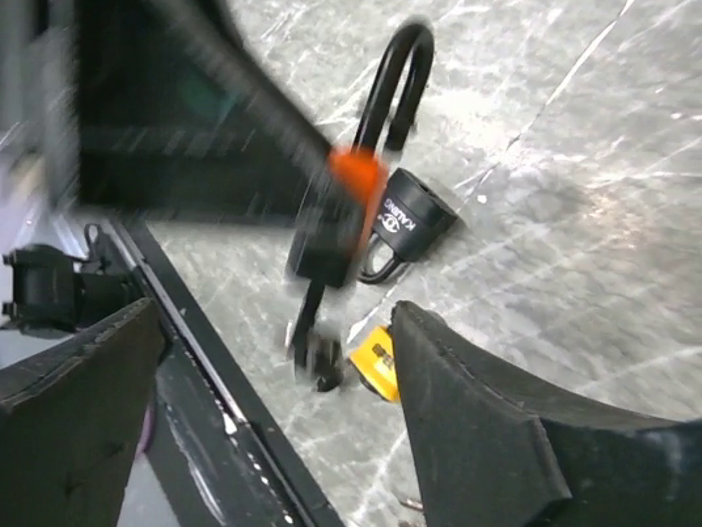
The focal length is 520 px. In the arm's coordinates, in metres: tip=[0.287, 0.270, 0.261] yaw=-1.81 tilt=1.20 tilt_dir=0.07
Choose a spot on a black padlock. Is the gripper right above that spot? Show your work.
Black padlock: at (415, 216)
Spot straight below the gripper: (524, 339)
Error right in the image ~ -0.057 m
Error up in the image ~ 0.088 m
Image right, in the arm's axes = (cos(yaw), sin(yaw)) = (cos(-1.81), sin(-1.81)) = (-0.237, -0.972)
Image up, in the arm's axes = (-sin(yaw), cos(yaw)) = (0.972, -0.237)
Move = error right * image right + error up * image up = -0.057 * (-0.237, -0.972) + 0.088 * (0.972, -0.237) = (0.099, 0.035) m
New position = tip + move = (0.287, 0.270) + (0.099, 0.035) = (0.386, 0.305) m
Length of the move = sqrt(0.099**2 + 0.035**2) = 0.105 m
Lined up (within 0.02 m)? 0.105 >= 0.02, so no
